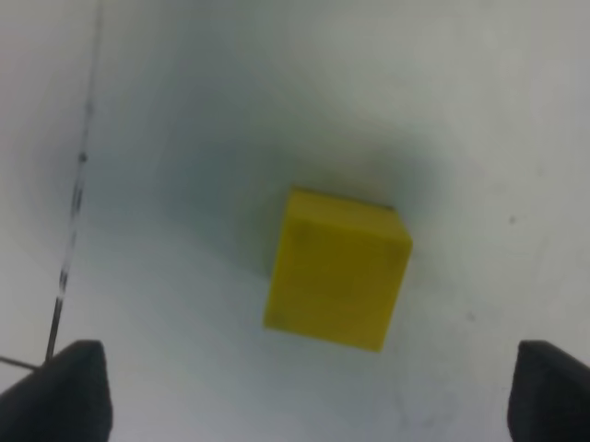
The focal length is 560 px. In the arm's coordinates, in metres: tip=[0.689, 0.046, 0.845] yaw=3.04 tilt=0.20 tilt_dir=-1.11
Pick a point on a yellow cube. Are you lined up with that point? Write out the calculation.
Yellow cube: pixel (337, 271)
Where the gripper would land: (323, 310)
Offset right in the image: about 0.004 m
Offset up in the image: about 0.011 m
Image right, in the arm's axes = (cos(yaw), sin(yaw)) = (cos(3.04), sin(3.04)) = (-0.995, 0.101)
Image up, in the arm's axes = (-sin(yaw), cos(yaw)) = (-0.101, -0.995)
Move = offset right * image right + offset up * image up = 0.004 * (-0.995, 0.101) + 0.011 * (-0.101, -0.995) = (-0.005, -0.011) m
Target = tip + move = (0.689, 0.046) + (-0.005, -0.011) = (0.684, 0.035) m
Length of the move = sqrt((-0.005)^2 + (-0.011)^2) = 0.012 m
Lined up (within 0.02 m)? 0.012 < 0.02, so yes
